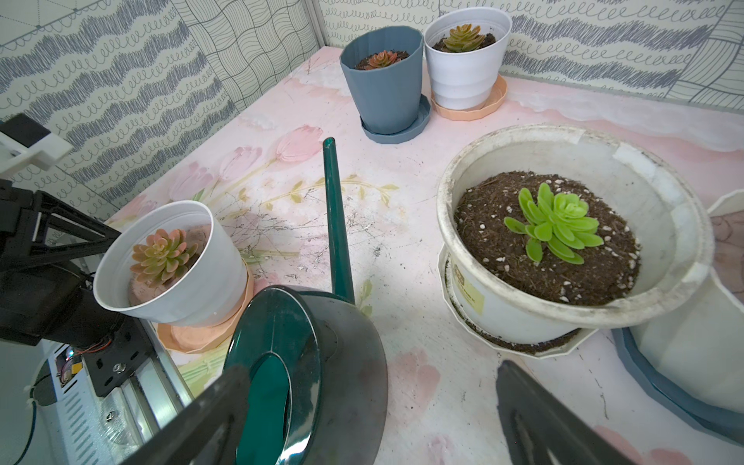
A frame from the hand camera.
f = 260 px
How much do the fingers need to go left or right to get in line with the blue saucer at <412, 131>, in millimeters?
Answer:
74 mm right
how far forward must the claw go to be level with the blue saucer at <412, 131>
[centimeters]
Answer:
~42.6 cm
